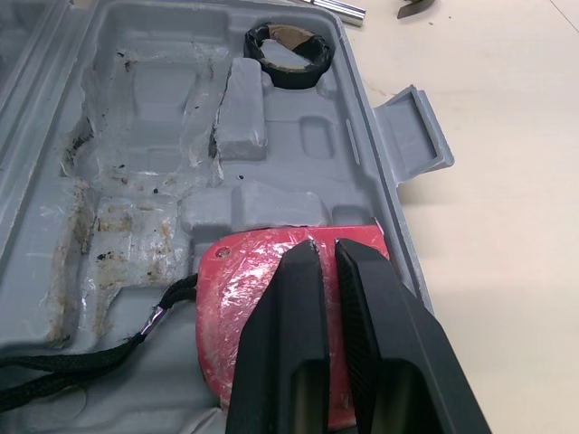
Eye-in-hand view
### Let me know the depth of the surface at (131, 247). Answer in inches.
About 4.8 inches.

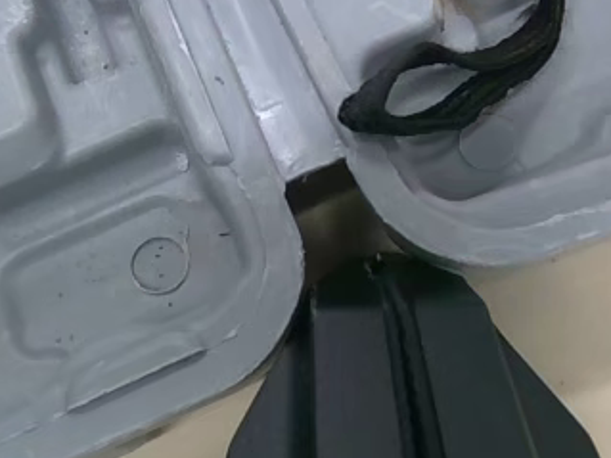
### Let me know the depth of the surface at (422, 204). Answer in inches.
About 3.3 inches.

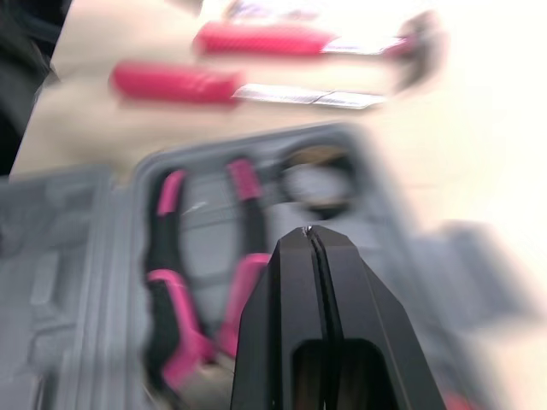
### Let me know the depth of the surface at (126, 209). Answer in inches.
About 7.5 inches.

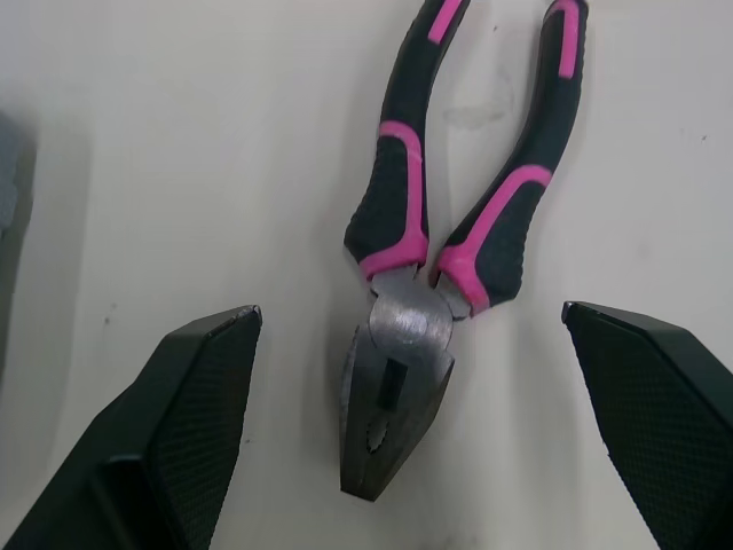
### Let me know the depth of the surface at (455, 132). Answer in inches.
About 5.7 inches.

